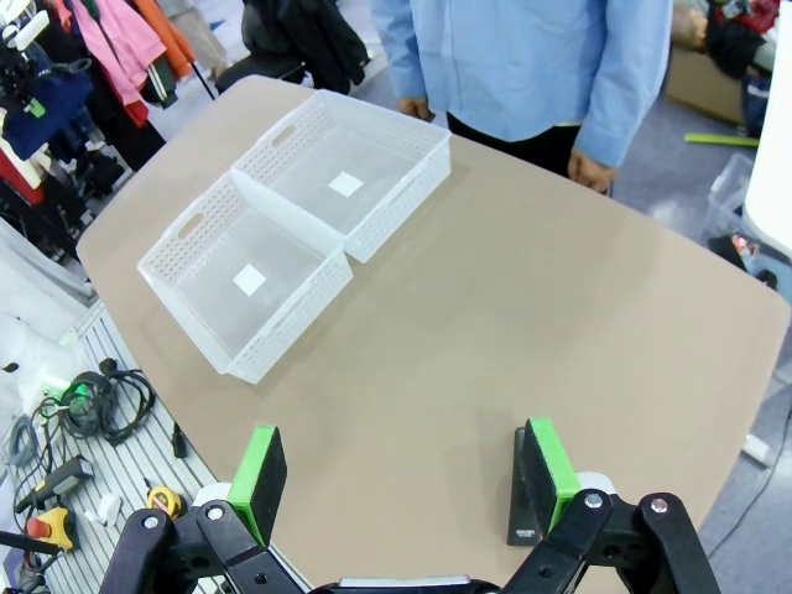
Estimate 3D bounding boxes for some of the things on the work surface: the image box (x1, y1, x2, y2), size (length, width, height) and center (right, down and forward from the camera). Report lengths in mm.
- white plastic basket: [137, 173, 353, 384]; [315, 225, 75]; [-229, -45, 610] mm

